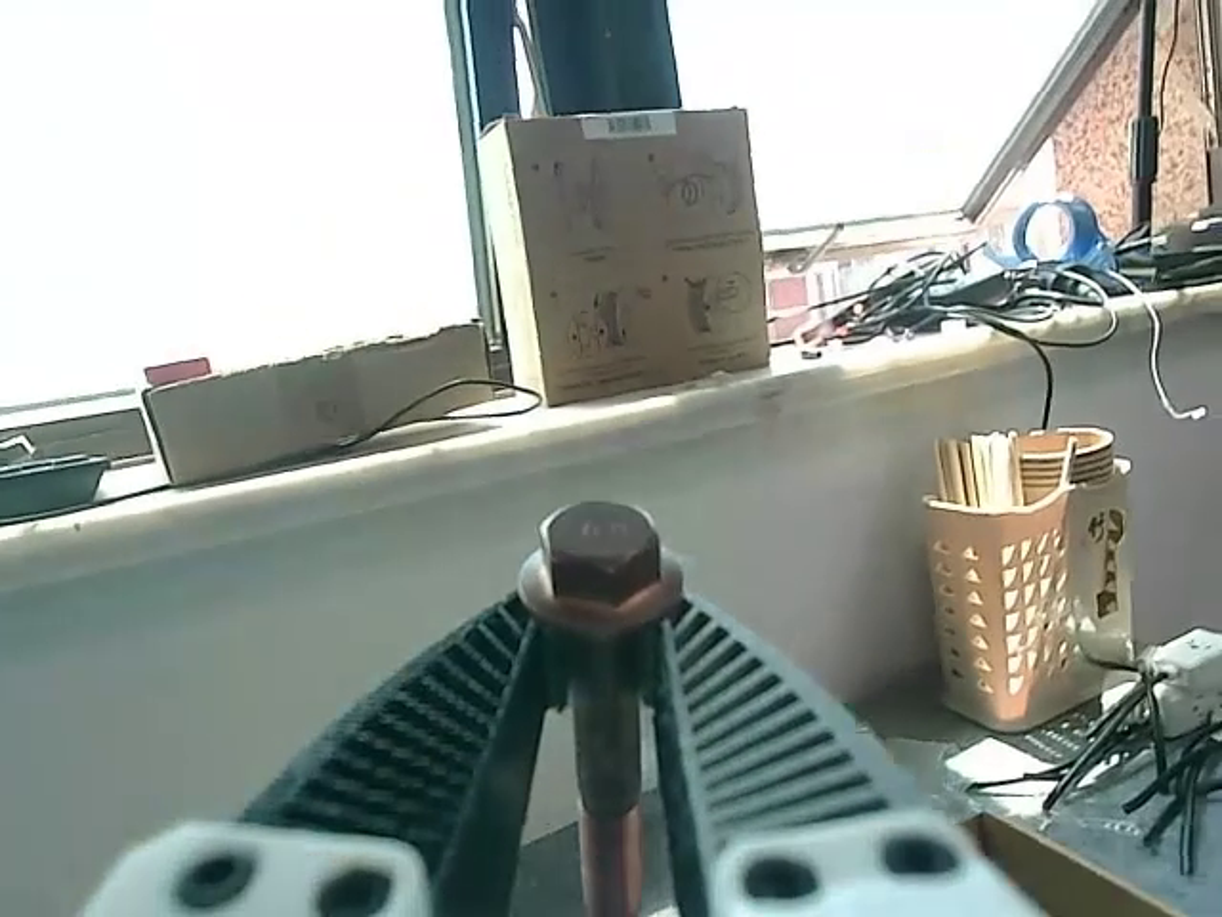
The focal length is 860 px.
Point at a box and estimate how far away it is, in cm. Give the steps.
Pixel: (621, 214)
Edges: (497, 265), (758, 235)
Size in the image = √((758 - 497)² + (265 - 235)²) = 263 px
Physical size ≈ 19.5 cm
Depth = focal length × physical size / size in the image = 860 × 19.5 / 263 = 63.8 cm
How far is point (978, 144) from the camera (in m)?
1.42
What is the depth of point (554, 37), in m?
0.73
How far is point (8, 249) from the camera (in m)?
0.70
